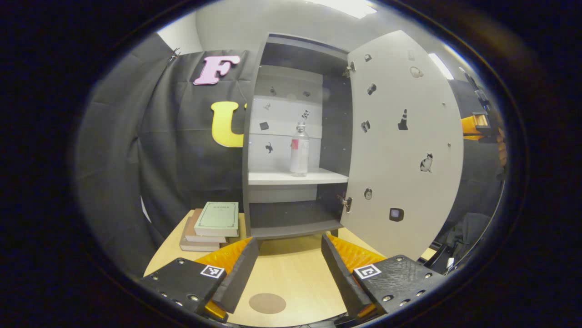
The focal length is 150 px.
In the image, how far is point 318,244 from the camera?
1.830ft

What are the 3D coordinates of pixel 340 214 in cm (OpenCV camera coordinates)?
(21.1, 22.6, 54.1)

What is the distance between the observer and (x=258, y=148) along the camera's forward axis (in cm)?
69.2

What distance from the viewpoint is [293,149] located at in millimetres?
503

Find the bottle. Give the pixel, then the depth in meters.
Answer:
[299,149], 0.497 meters

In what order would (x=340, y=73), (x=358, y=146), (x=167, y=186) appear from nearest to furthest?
(x=358, y=146)
(x=340, y=73)
(x=167, y=186)

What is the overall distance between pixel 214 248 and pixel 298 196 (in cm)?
50.6

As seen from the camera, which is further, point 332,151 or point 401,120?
point 332,151

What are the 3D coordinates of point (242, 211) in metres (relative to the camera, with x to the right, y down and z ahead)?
(-0.306, 0.334, 0.868)

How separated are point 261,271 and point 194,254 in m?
0.286

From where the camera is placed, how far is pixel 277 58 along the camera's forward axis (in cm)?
53.6

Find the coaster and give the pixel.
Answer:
(267, 303)

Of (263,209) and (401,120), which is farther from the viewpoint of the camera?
(263,209)

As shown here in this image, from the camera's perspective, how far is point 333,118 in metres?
0.640

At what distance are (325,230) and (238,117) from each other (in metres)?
0.822

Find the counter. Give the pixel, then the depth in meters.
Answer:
[295,273], 0.377 meters

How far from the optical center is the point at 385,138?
13.34 inches

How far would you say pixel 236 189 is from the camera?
848mm

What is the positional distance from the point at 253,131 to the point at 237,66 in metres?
0.691

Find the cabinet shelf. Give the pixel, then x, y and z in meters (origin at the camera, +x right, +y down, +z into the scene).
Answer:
(291,180), at (0.005, 0.050, 0.447)

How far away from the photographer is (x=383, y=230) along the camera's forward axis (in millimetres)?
308
